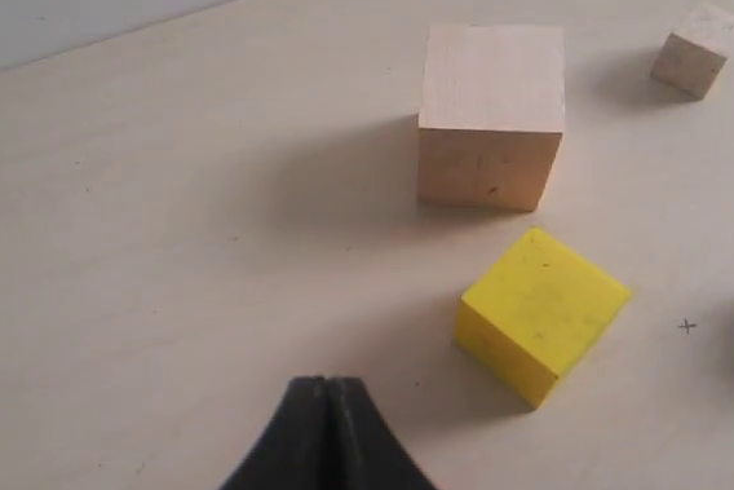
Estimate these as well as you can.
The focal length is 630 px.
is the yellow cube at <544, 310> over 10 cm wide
no
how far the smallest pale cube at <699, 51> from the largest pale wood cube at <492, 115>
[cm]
17.3
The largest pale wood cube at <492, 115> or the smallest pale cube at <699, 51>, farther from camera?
smallest pale cube
